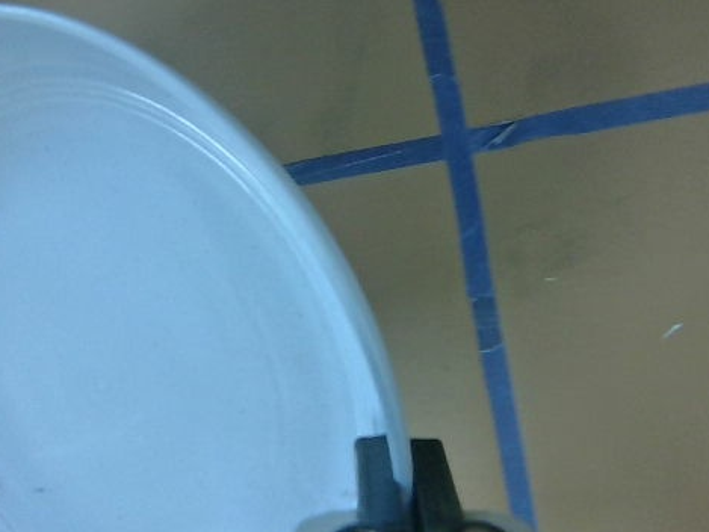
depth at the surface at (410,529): 137 mm
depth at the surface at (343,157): 271 mm
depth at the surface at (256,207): 171 mm
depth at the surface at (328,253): 155 mm
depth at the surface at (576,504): 291 mm
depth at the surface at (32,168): 188 mm
